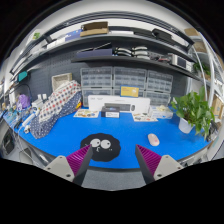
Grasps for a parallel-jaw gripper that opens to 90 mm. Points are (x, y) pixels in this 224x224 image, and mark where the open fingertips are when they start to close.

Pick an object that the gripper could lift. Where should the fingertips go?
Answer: [[146, 141], [159, 143]]

